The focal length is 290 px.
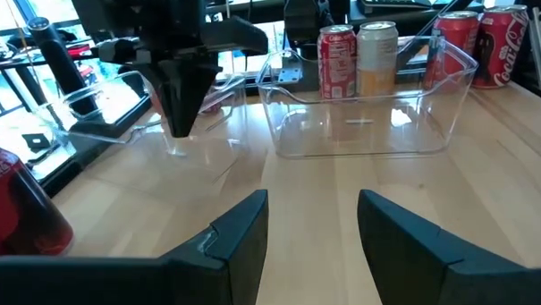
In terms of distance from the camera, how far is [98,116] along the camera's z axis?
0.55m

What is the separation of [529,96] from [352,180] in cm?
35.1

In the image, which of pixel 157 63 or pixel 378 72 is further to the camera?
pixel 378 72

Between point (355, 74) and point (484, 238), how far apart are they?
0.33m

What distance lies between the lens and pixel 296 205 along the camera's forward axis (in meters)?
0.32

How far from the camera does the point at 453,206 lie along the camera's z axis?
283 mm

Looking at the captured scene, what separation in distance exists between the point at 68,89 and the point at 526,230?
7.532ft

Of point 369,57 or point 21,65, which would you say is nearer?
point 369,57

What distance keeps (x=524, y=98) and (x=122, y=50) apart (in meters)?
0.56

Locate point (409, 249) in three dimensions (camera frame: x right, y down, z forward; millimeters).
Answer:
(33, 23, 67)

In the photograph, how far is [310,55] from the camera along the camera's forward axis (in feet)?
1.85

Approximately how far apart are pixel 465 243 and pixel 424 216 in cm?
24.4

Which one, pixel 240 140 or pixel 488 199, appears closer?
pixel 488 199

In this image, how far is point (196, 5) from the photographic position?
0.25 m

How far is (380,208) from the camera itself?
0.274 feet

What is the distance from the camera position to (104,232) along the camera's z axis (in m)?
0.33

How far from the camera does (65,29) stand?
244.9 centimetres

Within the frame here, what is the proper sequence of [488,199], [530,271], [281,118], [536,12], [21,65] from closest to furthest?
[530,271] → [488,199] → [281,118] → [536,12] → [21,65]

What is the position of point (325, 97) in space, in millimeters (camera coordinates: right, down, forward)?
(102, -102, 531)

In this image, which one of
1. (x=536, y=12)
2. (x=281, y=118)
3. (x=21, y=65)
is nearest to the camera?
(x=281, y=118)

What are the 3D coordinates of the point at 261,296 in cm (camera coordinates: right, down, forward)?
(-0.7, 11.8, 23.6)

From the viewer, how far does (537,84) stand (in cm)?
45.9

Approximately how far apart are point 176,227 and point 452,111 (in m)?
0.34
